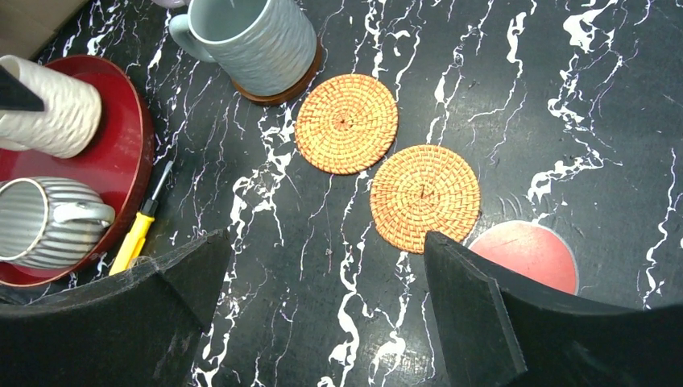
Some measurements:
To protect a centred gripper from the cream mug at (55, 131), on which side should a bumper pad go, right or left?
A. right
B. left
B.
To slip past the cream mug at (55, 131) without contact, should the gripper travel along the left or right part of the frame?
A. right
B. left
A.
